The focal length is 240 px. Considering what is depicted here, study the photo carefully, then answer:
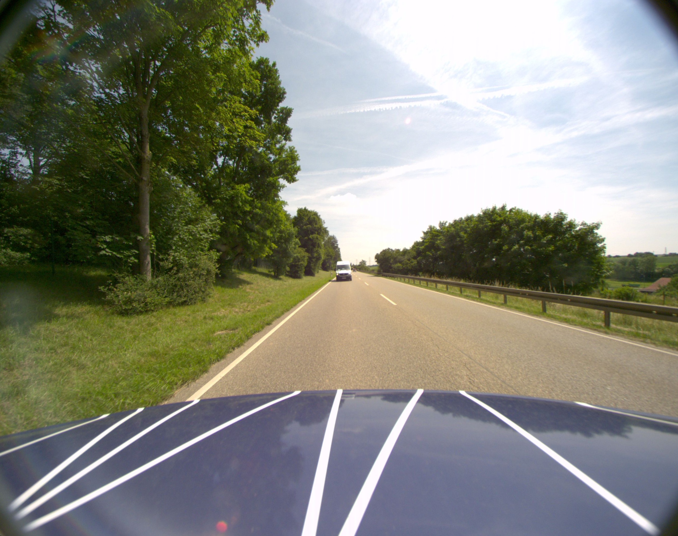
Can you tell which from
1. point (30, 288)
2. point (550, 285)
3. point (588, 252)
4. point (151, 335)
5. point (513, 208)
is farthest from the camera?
point (513, 208)

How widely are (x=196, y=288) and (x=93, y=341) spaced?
500cm

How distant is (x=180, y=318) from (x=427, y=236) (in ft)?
148

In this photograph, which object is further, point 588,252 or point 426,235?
point 426,235

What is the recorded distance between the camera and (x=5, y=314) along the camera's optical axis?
632cm

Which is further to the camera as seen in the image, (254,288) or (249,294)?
(254,288)

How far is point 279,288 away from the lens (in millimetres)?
20671

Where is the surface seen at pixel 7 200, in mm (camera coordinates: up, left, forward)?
(3964, 18723, 13416)

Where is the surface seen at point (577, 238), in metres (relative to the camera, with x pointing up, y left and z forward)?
(2.60, -19.11, 19.19)

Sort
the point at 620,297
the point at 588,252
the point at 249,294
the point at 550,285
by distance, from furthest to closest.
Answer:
the point at 620,297 → the point at 550,285 → the point at 588,252 → the point at 249,294

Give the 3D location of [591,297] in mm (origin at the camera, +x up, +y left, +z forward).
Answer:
(-4035, -37256, 35361)

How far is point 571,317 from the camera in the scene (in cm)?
922

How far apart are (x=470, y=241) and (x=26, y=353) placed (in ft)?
104

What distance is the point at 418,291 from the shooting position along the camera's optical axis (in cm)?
1668

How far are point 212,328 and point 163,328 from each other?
1616 mm

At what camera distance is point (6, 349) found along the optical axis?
199 inches

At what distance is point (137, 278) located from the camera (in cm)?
935

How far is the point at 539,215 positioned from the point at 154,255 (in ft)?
105

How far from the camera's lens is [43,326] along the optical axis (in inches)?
249

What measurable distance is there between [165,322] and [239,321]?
257cm

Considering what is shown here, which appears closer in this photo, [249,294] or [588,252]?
[249,294]

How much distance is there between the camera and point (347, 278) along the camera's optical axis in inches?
1201

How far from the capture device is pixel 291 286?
23.1 metres
